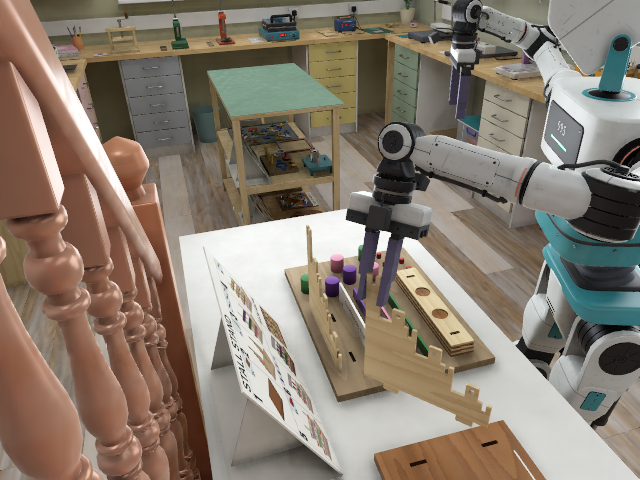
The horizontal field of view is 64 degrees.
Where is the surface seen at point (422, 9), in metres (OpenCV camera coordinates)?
(0.955, -2.148, 4.790)

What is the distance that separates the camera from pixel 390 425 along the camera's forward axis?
0.990 meters

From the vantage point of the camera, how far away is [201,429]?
4.343ft

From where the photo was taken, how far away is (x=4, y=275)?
2767 millimetres

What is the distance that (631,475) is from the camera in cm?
88.7

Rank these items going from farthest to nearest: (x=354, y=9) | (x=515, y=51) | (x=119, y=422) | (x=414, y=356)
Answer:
(x=354, y=9)
(x=515, y=51)
(x=414, y=356)
(x=119, y=422)

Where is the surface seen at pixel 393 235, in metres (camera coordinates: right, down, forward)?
(0.118, -0.007, 0.822)

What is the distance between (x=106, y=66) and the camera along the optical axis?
4402mm

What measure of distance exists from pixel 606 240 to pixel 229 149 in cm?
281.0

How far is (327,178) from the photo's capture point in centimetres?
284.0

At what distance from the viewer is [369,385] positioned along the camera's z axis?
1.055m

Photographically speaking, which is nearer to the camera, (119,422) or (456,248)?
(119,422)

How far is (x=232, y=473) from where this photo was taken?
0.907 meters

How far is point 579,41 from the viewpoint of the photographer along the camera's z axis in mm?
1007

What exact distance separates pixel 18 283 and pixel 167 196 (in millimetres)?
1208

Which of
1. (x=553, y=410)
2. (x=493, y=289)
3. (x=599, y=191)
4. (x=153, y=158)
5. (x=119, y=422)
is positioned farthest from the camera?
(x=153, y=158)

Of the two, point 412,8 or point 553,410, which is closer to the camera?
point 553,410

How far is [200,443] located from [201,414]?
0.331 ft

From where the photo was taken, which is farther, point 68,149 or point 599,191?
point 599,191

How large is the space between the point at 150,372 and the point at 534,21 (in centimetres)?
354.0

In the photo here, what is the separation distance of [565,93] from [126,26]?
4.107 m

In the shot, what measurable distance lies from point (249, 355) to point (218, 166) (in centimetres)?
350.9

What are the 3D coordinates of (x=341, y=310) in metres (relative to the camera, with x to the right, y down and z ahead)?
(0.053, 0.174, 1.266)
